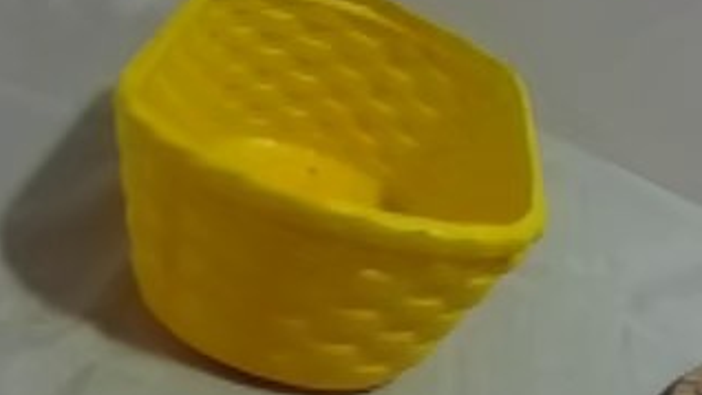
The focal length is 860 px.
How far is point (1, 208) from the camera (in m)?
0.42
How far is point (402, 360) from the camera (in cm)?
38.7
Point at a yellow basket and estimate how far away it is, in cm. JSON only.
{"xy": [385, 252], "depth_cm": 32.3}
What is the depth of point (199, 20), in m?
0.42
